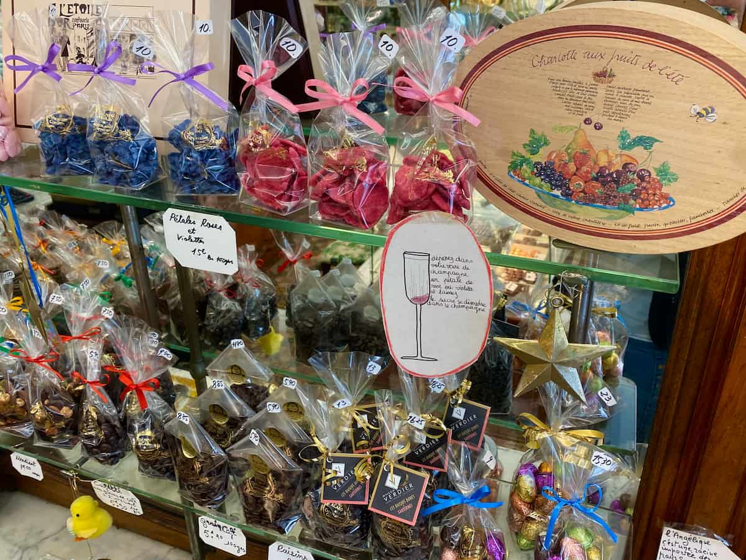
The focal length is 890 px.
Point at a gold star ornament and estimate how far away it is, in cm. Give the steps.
Location: (552, 358)
Opposite edges: (495, 340), (614, 348)
Span in pixels = √((614 - 495)² + (348 - 340)²) = 119 px
Physical span ≈ 12.9 cm
Depth = focal length · physical span / span in pixels = 890 · 12.9 / 119 = 96.5 cm
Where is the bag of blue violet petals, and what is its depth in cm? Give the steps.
Location: (194, 103)
Opposite edges: (180, 12), (209, 194)
Span in pixels = √((209 - 180)² + (194 - 12)²) = 184 px
Physical span ≈ 21.1 cm
Depth = focal length · physical span / span in pixels = 890 · 21.1 / 184 = 102.1 cm
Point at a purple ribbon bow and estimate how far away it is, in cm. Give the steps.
Location: (188, 81)
Opposite edges: (140, 66), (227, 101)
Span in pixels = √((227 - 140)² + (101 - 66)²) = 94 px
Physical span ≈ 10.7 cm
Depth = focal length · physical span / span in pixels = 890 · 10.7 / 94 = 101.3 cm
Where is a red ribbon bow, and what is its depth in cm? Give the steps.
Location: (436, 99)
Opposite edges: (394, 81), (480, 121)
Span in pixels = √((480 - 394)² + (121 - 81)²) = 95 px
Physical span ≈ 9.4 cm
Depth = focal length · physical span / span in pixels = 890 · 9.4 / 95 = 88.1 cm
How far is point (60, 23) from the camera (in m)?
1.088
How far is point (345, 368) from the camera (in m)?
1.129
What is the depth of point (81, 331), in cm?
126.5
